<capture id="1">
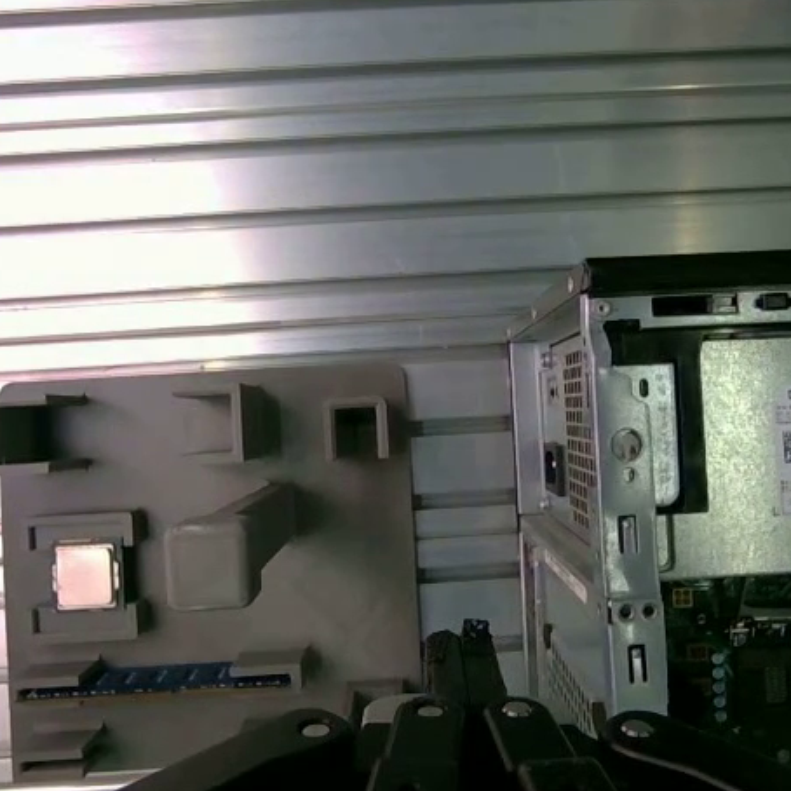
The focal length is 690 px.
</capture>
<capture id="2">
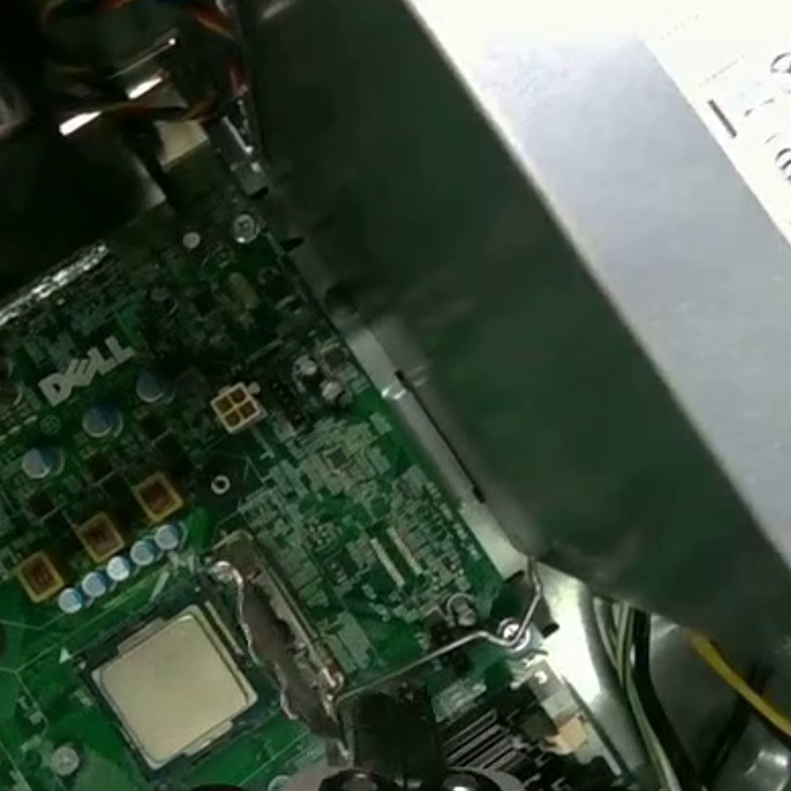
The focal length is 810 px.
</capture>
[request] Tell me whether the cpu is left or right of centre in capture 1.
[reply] left
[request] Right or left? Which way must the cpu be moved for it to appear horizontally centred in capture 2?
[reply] right
